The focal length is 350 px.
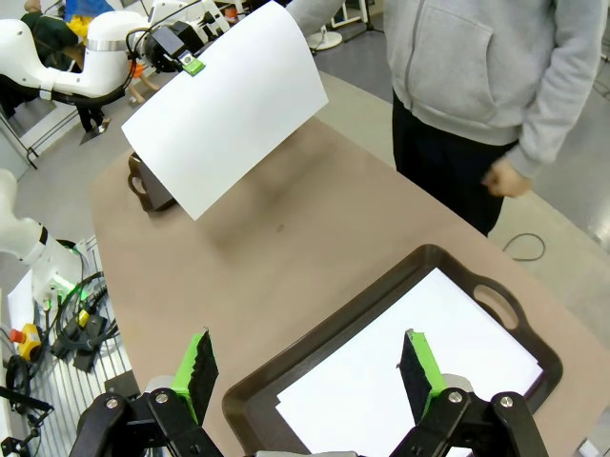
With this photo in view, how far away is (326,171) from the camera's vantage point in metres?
0.670

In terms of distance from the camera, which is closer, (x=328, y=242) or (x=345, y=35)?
(x=328, y=242)

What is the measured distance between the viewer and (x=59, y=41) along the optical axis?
7.184 feet

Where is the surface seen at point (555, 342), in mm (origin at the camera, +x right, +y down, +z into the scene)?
(352, 147, 383)

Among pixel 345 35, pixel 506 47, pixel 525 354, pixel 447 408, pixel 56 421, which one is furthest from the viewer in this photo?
pixel 345 35

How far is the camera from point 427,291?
1.561 feet

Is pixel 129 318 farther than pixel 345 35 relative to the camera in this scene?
No

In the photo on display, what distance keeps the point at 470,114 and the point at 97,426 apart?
655 millimetres

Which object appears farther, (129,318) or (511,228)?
(511,228)

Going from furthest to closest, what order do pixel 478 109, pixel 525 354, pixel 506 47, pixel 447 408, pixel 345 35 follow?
pixel 345 35, pixel 478 109, pixel 506 47, pixel 525 354, pixel 447 408

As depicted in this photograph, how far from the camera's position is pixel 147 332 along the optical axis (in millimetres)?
544

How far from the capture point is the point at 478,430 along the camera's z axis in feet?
0.276

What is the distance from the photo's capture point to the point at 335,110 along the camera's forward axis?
2296 millimetres

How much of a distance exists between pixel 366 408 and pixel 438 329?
14.6 cm

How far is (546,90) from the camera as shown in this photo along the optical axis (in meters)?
0.424

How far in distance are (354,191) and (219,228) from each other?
0.262m

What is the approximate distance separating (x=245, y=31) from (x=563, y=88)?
497 millimetres

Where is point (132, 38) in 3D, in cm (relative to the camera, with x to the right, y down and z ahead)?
(-31.1, -35.8, 48.4)

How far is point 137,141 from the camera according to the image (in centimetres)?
42.0

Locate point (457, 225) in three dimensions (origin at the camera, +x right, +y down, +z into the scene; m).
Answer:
(0.248, -0.023, 0.535)

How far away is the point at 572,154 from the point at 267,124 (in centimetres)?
204.1

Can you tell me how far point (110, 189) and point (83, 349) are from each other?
0.430m

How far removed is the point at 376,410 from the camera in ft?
1.293
